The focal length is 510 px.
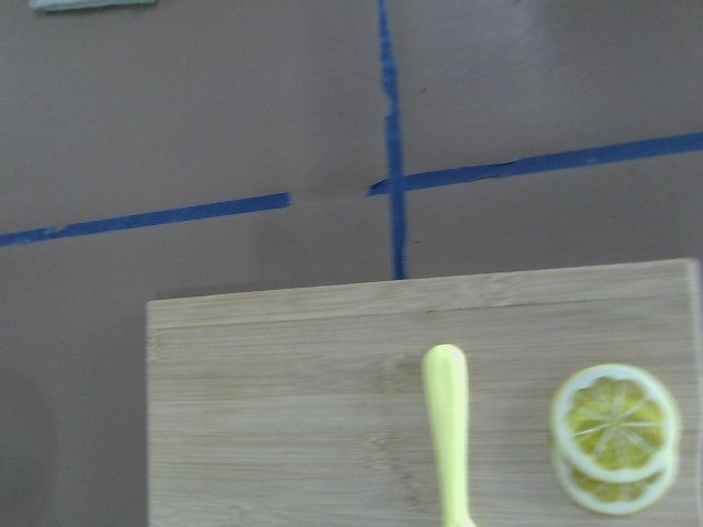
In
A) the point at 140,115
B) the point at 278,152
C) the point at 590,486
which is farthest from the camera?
the point at 140,115

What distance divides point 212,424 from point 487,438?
0.562 feet

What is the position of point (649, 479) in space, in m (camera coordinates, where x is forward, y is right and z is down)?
(0.256, 0.150, 0.110)

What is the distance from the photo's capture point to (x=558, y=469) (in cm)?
26.8

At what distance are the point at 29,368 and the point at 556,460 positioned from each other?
14.88 inches

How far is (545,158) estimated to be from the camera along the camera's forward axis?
11.80 inches

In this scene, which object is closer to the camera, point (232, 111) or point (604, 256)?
point (604, 256)

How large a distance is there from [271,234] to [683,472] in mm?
270

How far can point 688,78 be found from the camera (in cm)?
28.2

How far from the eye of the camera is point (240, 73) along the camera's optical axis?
1.173 feet

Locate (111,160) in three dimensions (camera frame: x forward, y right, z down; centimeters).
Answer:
(38.2, -18.1, -7.6)

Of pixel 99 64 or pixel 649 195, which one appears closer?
pixel 649 195

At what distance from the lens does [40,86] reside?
0.405 meters

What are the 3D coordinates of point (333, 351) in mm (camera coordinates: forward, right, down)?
(309, -12, 55)

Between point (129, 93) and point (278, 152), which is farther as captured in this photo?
point (129, 93)

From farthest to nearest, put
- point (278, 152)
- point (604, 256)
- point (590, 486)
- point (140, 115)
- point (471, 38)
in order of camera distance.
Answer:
point (140, 115), point (278, 152), point (471, 38), point (604, 256), point (590, 486)

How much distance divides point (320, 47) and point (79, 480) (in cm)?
35.4

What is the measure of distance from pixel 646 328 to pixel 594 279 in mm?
35

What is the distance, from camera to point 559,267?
29.3cm

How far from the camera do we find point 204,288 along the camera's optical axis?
35.4cm

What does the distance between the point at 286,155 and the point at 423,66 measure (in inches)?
4.18

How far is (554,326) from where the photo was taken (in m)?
0.277

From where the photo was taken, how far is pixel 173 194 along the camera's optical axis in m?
0.366
